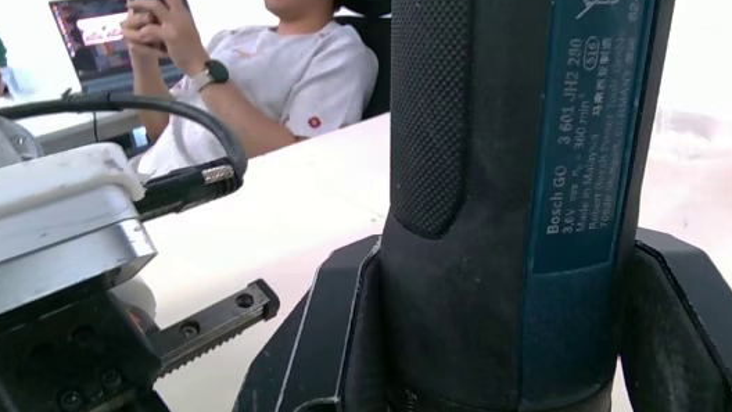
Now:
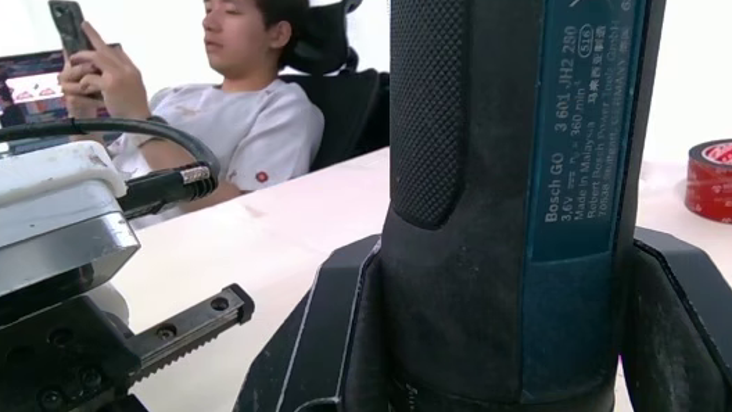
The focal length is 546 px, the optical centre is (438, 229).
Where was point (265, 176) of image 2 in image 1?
[318, 122]
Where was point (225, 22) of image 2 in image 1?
out of view
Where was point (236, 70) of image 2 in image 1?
[291, 11]
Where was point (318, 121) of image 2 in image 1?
[372, 65]
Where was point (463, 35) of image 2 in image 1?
moved
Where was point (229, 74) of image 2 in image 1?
[284, 16]
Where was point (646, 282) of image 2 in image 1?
on the gripper
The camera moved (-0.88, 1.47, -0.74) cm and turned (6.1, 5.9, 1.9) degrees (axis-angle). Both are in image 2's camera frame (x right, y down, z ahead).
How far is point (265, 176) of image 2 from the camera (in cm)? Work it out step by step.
Match in image 1: (318, 122)
Lens distortion: small
Corrected for the turn = (318, 122) rotated by (-6.1, -5.9, -1.9) degrees = (257, 184)
Disparity in x = 257 - 265 = -8 px, too small to triangulate
Depth ≈ 93.7 cm
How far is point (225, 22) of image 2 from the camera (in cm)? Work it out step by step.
Match in image 1: out of view, so can't triangulate
Depth ≈ 102.7 cm
